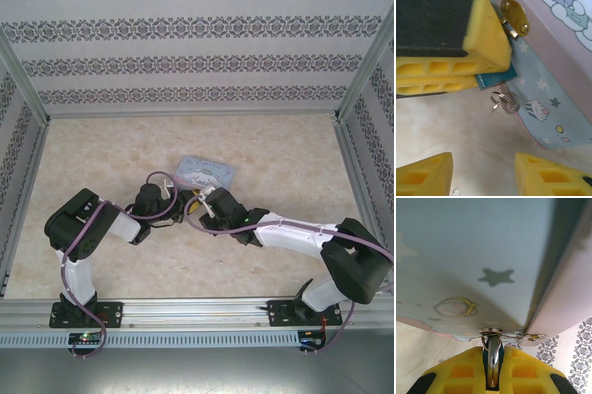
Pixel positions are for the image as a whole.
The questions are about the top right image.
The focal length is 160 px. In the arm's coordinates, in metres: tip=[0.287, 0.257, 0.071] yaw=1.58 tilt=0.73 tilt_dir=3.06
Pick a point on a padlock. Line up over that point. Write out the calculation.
Padlock: at (496, 79)
Going straight down, the gripper lands at: (478, 154)
Gap right in the image ~ 0.006 m
Gap up in the image ~ 0.043 m
Image right, in the arm's axes = (cos(yaw), sin(yaw)) = (cos(1.58), sin(1.58)) = (-0.009, 1.000)
Image up, in the arm's axes = (-sin(yaw), cos(yaw)) = (-1.000, -0.009)
Move = gap right * image right + gap up * image up = 0.006 * (-0.009, 1.000) + 0.043 * (-1.000, -0.009) = (-0.043, 0.006) m
New position = tip + move = (0.287, 0.257) + (-0.043, 0.006) = (0.244, 0.263) m
Distance to move = sqrt((-0.043)**2 + 0.006**2) = 0.043 m
Already lined up (within 0.02 m)? 0.043 >= 0.02, so no
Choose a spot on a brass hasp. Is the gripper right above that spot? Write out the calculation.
Brass hasp: at (515, 16)
Going straight down, the gripper lands at: (478, 154)
Gap right in the image ~ 0.015 m
Gap up in the image ~ 0.073 m
Image right, in the arm's axes = (cos(yaw), sin(yaw)) = (cos(1.58), sin(1.58)) = (-0.009, 1.000)
Image up, in the arm's axes = (-sin(yaw), cos(yaw)) = (-1.000, -0.009)
Move = gap right * image right + gap up * image up = 0.015 * (-0.009, 1.000) + 0.073 * (-1.000, -0.009) = (-0.073, 0.014) m
New position = tip + move = (0.287, 0.257) + (-0.073, 0.014) = (0.214, 0.271) m
Distance to move = sqrt((-0.073)**2 + 0.014**2) = 0.074 m
Lined up (within 0.02 m)? 0.074 >= 0.02, so no
